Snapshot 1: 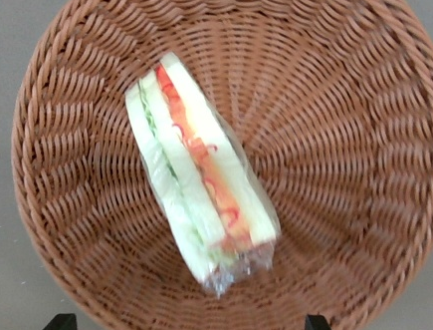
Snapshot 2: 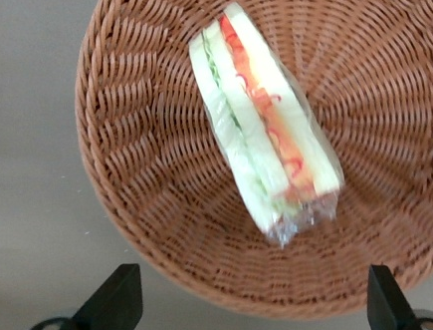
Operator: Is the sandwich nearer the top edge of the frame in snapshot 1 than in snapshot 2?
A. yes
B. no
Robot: B. no
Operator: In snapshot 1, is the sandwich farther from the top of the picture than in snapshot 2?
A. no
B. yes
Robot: B. yes
